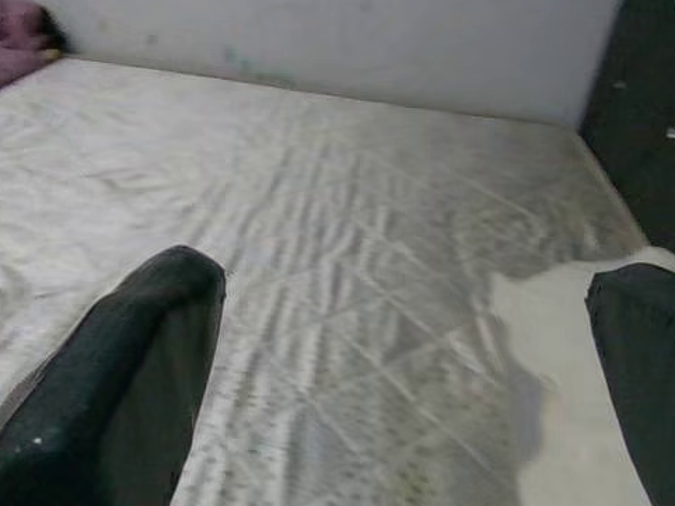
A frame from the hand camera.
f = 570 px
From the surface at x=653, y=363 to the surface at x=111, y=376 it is 0.073 meters.
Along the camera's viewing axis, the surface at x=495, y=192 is 1.029 meters out.
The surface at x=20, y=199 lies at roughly 0.871 meters from the camera.
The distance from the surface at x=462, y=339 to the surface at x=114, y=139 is 0.738 meters.
